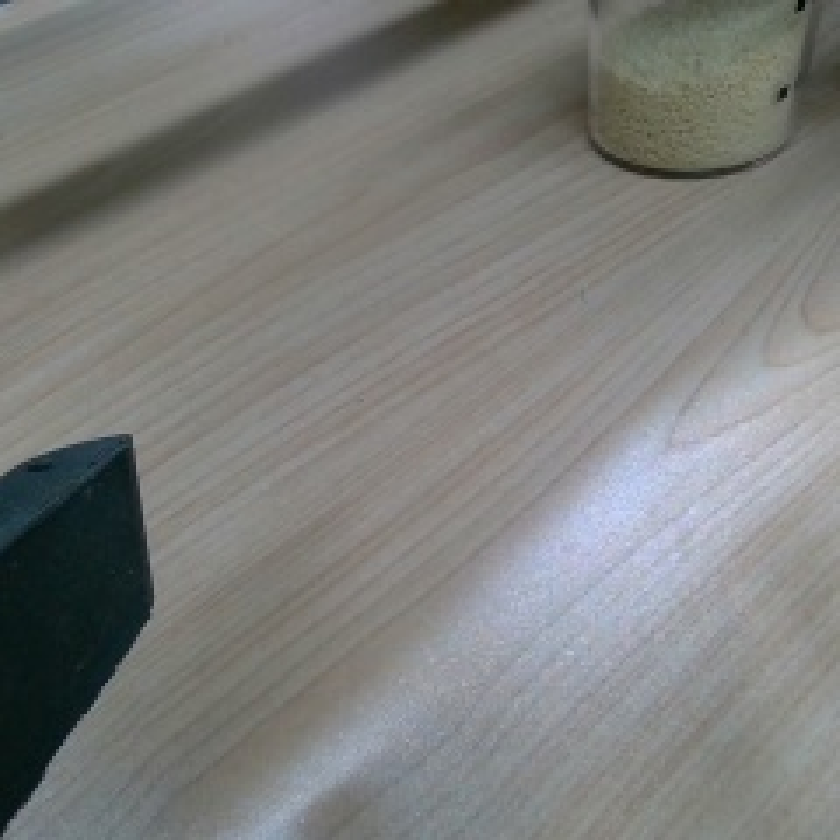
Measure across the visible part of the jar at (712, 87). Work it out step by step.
Actual size ≈ 5.3 cm
Edges: (589, 87), (796, 87)
Apparent size = 796 − 589 = 207 px
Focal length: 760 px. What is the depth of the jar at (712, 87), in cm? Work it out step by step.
Depth = focal length × actual size / apparent size = 760 × 5.3 / 207 = 19.5 cm
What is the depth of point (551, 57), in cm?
27.1
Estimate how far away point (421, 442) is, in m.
0.156
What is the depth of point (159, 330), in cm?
19.5
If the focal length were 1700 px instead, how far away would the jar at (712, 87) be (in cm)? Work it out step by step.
Depth = focal length × actual size / apparent size = 1700 × 5.3 / 207 = 43.5 cm
